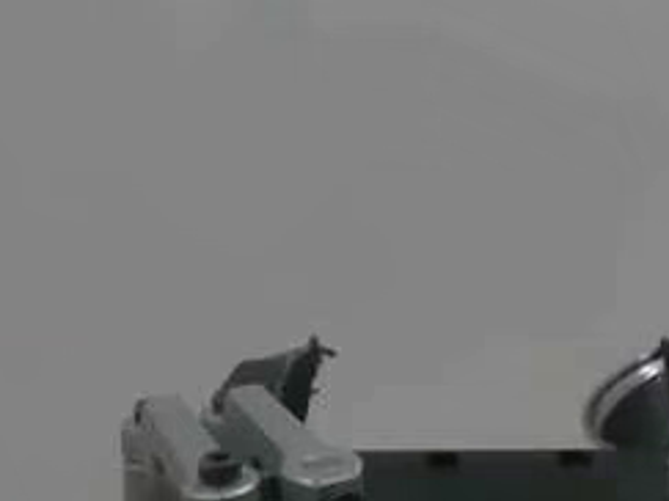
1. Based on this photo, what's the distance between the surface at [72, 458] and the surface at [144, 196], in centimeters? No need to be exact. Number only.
20
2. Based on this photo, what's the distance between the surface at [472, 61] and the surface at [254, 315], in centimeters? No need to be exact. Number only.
25
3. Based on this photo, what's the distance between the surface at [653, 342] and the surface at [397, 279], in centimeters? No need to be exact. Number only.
21
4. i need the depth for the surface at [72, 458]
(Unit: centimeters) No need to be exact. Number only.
70
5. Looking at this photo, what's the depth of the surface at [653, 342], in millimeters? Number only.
690
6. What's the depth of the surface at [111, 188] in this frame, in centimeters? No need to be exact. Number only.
67
